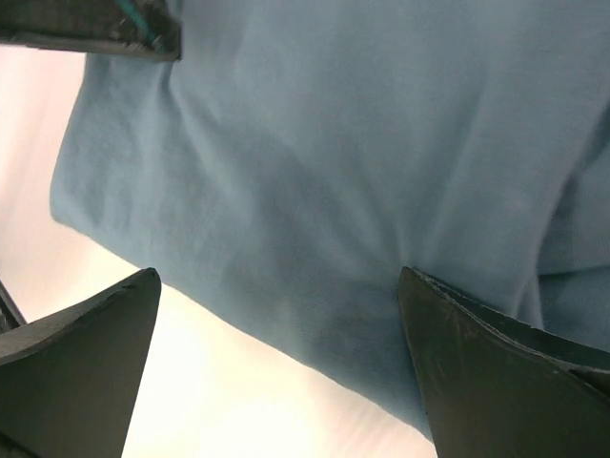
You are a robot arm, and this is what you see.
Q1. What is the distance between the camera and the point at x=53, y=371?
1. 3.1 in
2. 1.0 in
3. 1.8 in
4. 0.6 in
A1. 1

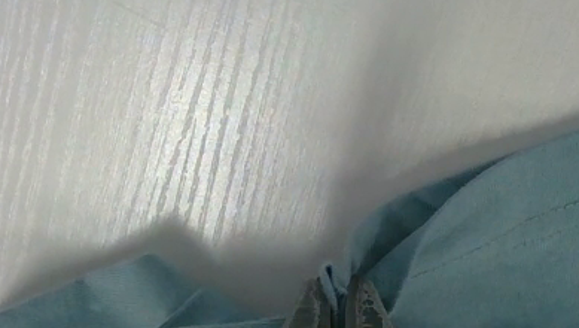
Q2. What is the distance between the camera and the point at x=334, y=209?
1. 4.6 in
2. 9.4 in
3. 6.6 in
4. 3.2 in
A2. 3

